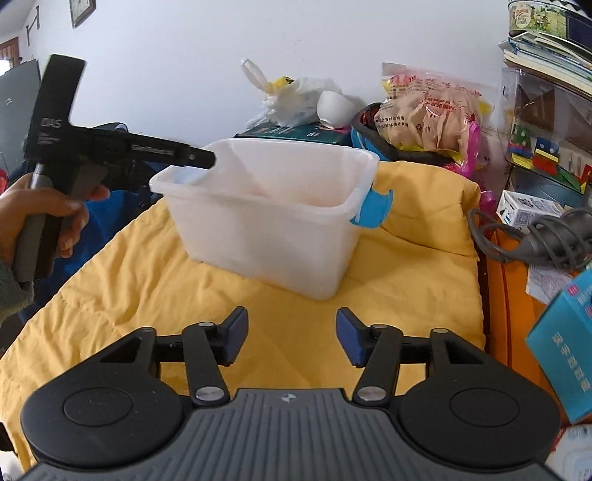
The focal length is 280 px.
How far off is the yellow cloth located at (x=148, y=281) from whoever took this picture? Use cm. Estimated at 36.9 cm.
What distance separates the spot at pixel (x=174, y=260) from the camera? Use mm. Looks like 406 mm.
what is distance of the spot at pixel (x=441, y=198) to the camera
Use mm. It's roughly 340 mm from the lens.
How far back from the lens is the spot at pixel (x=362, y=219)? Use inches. The spot at pixel (x=362, y=219) sits about 11.1 in away.
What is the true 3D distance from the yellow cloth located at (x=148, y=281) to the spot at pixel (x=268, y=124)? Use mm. Approximately 495 mm.
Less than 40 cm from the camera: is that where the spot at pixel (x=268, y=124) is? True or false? False
